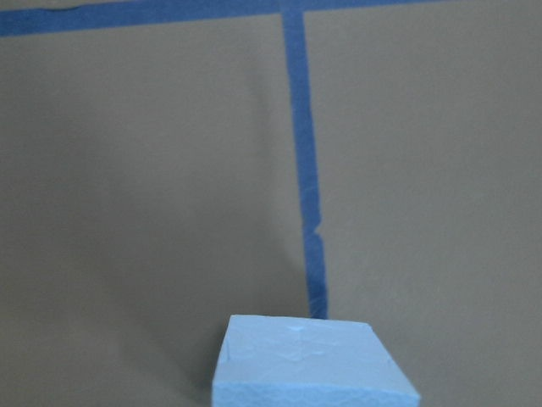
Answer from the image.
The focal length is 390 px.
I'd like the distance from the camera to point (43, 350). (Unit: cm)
17.8 centimetres.
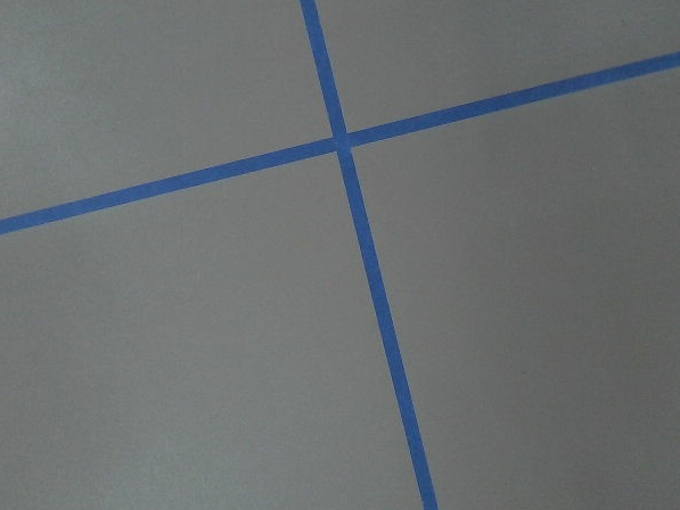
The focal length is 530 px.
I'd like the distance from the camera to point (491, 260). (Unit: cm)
36.4 centimetres.
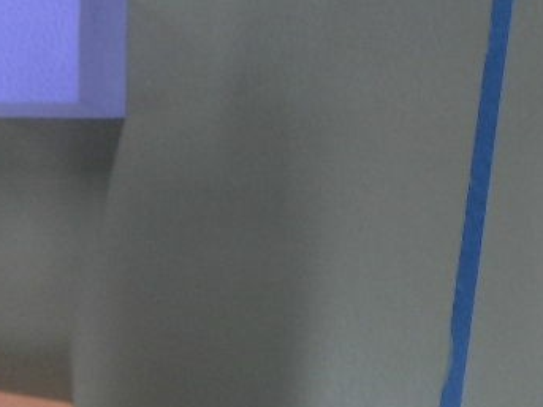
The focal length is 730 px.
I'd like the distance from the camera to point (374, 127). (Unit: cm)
34.9 centimetres.
